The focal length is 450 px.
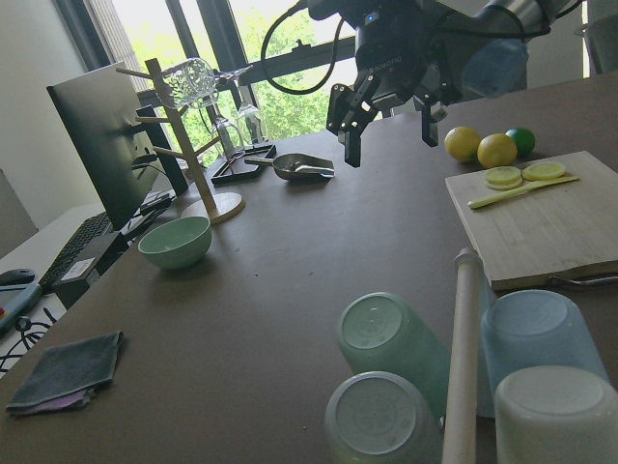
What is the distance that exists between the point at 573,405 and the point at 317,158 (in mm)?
878

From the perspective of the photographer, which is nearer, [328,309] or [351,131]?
[351,131]

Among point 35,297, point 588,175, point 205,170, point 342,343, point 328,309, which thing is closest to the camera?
point 342,343

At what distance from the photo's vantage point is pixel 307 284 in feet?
2.15

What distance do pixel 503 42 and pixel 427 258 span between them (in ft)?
0.95

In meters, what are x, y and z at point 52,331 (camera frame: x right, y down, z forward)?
(-0.421, 0.158, 0.734)

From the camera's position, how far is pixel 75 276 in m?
0.94

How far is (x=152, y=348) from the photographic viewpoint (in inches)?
24.46

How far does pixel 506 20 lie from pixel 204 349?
0.52 m

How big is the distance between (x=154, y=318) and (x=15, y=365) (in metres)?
0.22

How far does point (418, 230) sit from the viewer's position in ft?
2.31

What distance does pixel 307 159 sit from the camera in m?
1.06

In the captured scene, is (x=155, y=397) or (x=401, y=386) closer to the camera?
(x=401, y=386)

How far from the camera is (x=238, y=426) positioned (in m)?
0.46

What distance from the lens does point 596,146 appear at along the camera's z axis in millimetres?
794

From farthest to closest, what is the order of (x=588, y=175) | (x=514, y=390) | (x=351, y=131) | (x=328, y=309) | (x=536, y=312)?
(x=588, y=175) → (x=328, y=309) → (x=351, y=131) → (x=536, y=312) → (x=514, y=390)

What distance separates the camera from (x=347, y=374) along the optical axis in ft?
1.59

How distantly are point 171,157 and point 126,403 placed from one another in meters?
0.76

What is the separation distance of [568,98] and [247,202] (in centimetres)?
78.2

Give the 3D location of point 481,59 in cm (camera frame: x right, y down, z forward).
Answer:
(18.1, -18.5, 47.3)

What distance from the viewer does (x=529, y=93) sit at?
1147 millimetres

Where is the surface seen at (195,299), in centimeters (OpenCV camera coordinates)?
(-17.8, 10.1, 70.3)

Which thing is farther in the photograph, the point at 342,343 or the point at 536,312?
the point at 342,343
